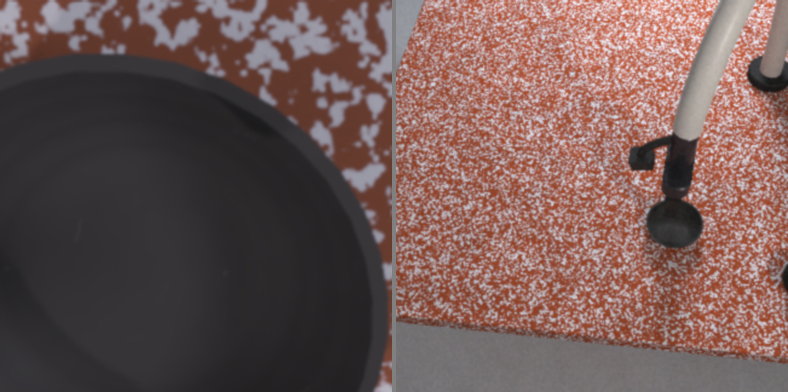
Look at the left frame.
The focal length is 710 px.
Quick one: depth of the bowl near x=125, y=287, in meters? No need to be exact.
0.16 m
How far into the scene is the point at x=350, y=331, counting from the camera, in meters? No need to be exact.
0.14 m
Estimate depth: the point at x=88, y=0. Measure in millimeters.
146 mm
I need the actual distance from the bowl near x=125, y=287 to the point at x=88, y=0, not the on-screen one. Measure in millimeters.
61 mm
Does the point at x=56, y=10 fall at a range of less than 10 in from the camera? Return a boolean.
true
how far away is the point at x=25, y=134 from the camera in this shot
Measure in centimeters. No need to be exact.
14 cm
